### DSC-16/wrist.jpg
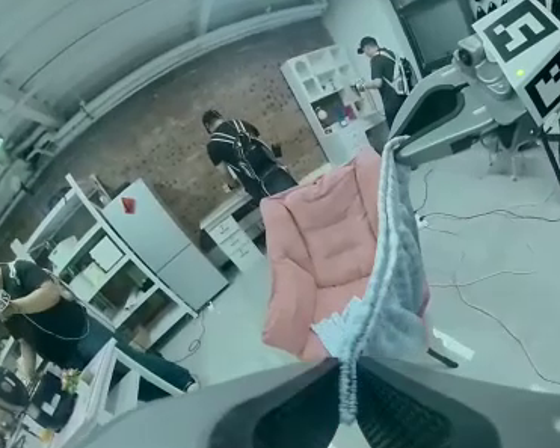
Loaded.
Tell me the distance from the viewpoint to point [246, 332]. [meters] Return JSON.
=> {"answer_m": 1.78}
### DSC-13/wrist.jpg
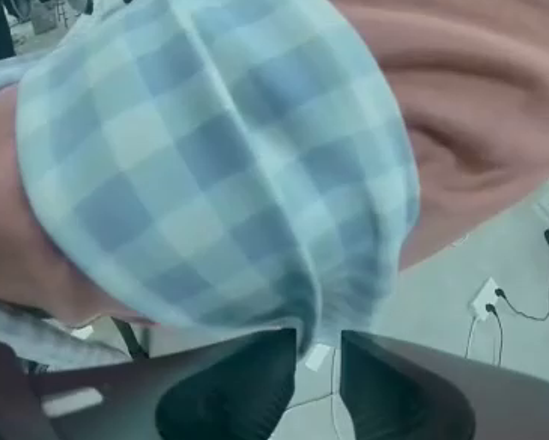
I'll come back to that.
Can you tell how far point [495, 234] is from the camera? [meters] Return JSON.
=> {"answer_m": 0.90}
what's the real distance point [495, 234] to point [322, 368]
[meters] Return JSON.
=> {"answer_m": 1.21}
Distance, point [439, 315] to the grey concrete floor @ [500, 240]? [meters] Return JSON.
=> {"answer_m": 0.75}
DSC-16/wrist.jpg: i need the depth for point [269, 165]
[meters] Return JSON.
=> {"answer_m": 2.20}
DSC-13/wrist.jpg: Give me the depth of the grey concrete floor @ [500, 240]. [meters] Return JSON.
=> {"answer_m": 0.88}
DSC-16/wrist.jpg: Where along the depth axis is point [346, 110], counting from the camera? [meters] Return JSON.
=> {"answer_m": 3.09}
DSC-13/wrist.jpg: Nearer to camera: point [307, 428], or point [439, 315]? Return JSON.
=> {"answer": "point [307, 428]"}
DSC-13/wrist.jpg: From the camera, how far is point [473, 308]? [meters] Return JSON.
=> {"answer_m": 0.65}
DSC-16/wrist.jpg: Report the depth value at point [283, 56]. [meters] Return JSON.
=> {"answer_m": 2.95}
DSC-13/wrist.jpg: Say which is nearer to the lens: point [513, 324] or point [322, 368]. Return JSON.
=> {"answer": "point [322, 368]"}
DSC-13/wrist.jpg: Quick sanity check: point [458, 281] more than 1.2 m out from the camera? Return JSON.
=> {"answer": false}
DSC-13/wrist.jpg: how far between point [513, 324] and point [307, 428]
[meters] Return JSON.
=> {"answer_m": 1.01}
